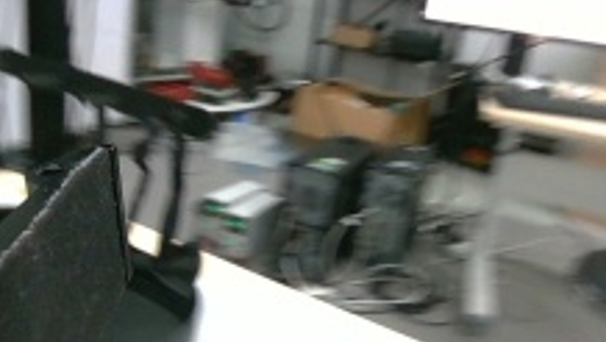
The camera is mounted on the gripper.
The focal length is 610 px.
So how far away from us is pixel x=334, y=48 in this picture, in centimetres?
Roughly 366.0 centimetres.
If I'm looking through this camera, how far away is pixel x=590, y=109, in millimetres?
About 1543 millimetres.
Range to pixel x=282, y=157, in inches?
116.0 inches from the camera.
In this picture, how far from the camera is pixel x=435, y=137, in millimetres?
The camera is 3092 millimetres from pixel x=435, y=137.
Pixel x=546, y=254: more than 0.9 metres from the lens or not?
Yep.
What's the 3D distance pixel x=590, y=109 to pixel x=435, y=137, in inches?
Estimated: 61.0 inches.
